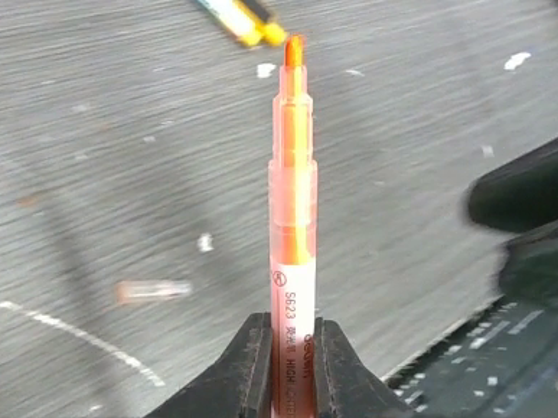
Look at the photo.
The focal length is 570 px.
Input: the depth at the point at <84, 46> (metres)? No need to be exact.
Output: approx. 0.27 m
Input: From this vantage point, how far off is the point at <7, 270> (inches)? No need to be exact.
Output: approx. 9 in
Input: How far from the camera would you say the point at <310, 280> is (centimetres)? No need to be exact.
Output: approx. 12 cm
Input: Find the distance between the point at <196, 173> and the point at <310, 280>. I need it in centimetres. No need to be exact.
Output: approx. 18 cm
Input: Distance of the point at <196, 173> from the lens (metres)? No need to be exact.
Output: approx. 0.29 m
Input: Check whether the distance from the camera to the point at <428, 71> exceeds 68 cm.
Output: no
